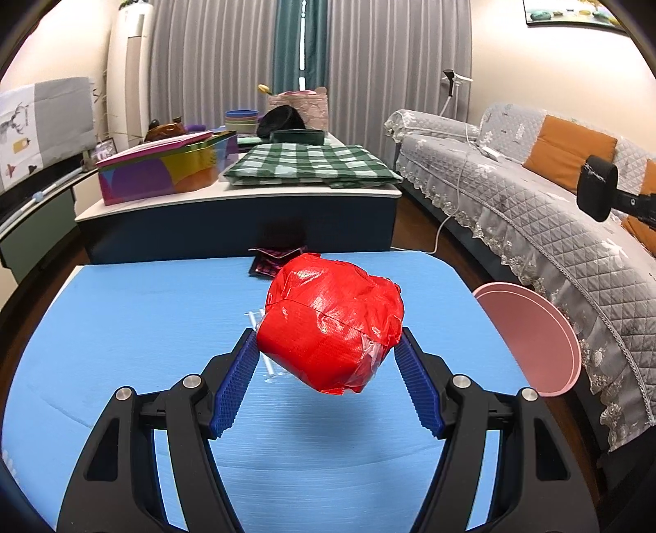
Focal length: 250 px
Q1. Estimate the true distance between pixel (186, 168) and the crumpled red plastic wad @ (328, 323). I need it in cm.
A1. The 3D distance between pixel (186, 168) and the crumpled red plastic wad @ (328, 323) comes to 34.7 cm.

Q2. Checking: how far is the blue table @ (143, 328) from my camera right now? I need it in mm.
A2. In this image, the depth of the blue table @ (143, 328) is roughly 241 mm.

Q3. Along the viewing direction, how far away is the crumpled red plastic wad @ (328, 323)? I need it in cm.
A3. Measured from the camera, the crumpled red plastic wad @ (328, 323) is 10.8 cm away.

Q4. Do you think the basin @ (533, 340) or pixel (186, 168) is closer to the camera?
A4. Comparing the basin @ (533, 340) with pixel (186, 168), the nearer to the camera is pixel (186, 168).

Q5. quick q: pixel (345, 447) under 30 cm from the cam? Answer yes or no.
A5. yes

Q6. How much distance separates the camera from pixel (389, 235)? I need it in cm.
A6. The distance between the lens and pixel (389, 235) is 38.3 cm.

